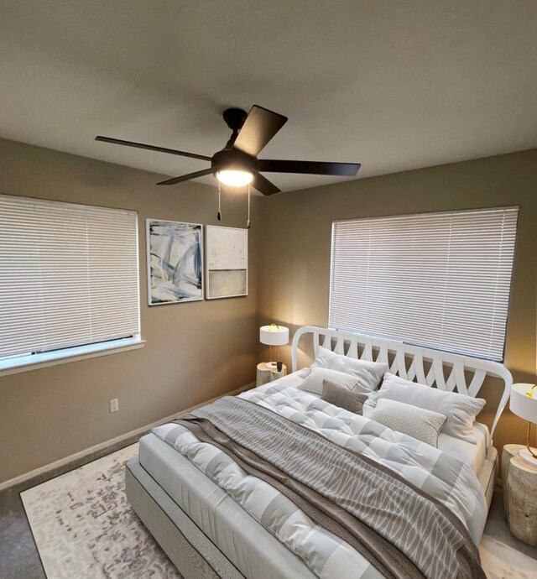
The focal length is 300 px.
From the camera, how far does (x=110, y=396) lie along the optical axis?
2.82 meters

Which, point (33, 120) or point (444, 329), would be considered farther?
point (444, 329)

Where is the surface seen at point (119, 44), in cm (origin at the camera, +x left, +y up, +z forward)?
(60, 99, 119)

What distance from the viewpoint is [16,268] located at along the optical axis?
2264mm

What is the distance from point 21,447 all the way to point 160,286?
5.60 ft

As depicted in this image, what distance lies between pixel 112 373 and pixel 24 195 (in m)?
1.66

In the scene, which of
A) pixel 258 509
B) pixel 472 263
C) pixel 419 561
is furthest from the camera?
pixel 472 263

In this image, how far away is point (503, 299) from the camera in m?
2.36

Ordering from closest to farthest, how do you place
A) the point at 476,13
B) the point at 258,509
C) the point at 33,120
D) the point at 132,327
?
the point at 476,13 → the point at 258,509 → the point at 33,120 → the point at 132,327

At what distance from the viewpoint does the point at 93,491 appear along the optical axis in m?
2.30

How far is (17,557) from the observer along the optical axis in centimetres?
178

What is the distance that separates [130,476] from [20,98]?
240cm

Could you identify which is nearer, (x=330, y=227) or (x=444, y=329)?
(x=444, y=329)

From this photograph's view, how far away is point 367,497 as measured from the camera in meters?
1.45

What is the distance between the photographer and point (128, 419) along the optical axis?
9.74 feet

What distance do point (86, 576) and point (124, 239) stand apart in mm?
2418

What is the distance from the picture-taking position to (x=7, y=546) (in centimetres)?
184

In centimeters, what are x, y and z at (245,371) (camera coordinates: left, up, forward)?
(32, -113, 408)

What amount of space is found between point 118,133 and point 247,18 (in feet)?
4.43

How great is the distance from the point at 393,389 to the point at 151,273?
8.20 ft

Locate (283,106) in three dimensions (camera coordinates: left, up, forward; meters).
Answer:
(-0.08, 1.02, 1.65)

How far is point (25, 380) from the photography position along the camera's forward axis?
7.69ft
